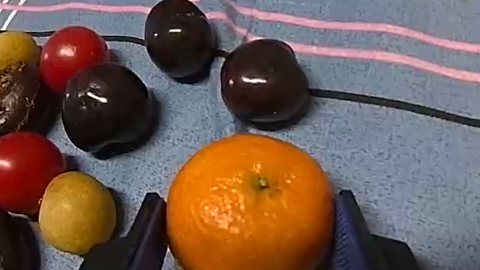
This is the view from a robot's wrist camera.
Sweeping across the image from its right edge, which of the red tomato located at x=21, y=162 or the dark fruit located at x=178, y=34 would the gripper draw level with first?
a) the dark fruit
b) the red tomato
a
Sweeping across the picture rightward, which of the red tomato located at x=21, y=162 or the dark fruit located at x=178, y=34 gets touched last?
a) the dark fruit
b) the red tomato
a
